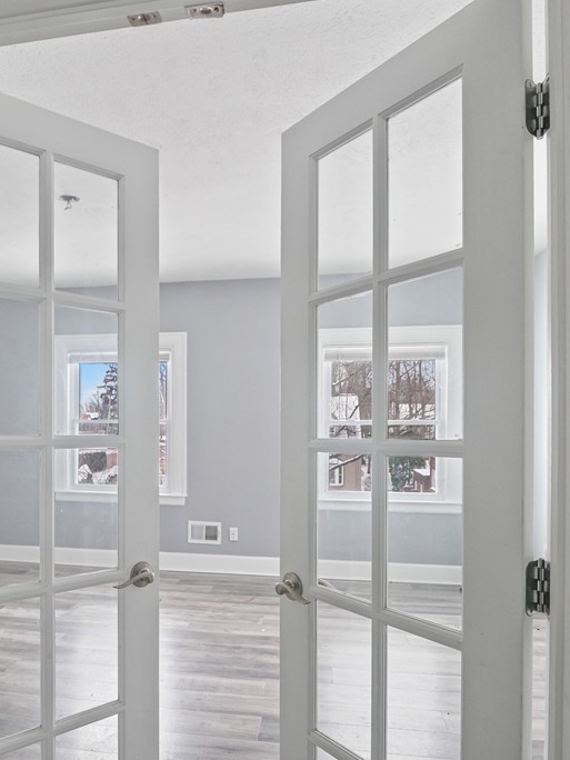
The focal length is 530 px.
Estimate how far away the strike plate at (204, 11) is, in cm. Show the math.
Opposite edges: (187, 12), (225, 9)
True span ≈ 6.8 cm
Apparent span = √((225 − 187)² + (12 − 9)²) = 38 px
Depth = focal length × true span ÷ apparent span = 530 × 6.8 ÷ 38 = 94.8 cm
